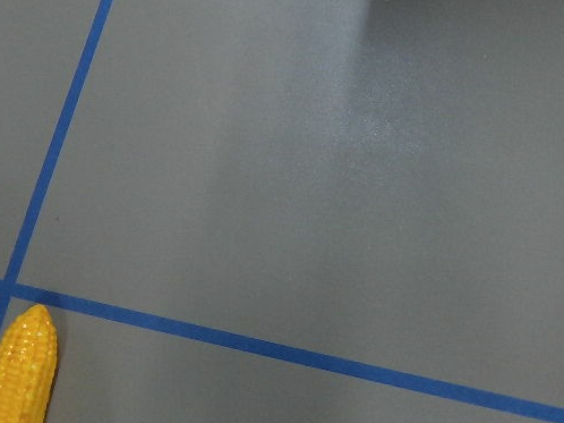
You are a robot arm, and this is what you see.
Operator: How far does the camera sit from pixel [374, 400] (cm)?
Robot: Looks like 35.8 centimetres.
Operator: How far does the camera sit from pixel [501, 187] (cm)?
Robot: Looks like 38.0 centimetres.
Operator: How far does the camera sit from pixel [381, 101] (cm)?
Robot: Looks like 39.7 centimetres.
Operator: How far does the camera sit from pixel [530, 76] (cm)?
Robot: Looks like 39.5 centimetres.
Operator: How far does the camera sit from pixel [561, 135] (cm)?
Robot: Looks like 38.5 centimetres.
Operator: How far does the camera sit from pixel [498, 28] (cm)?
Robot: Looks like 40.4 centimetres.
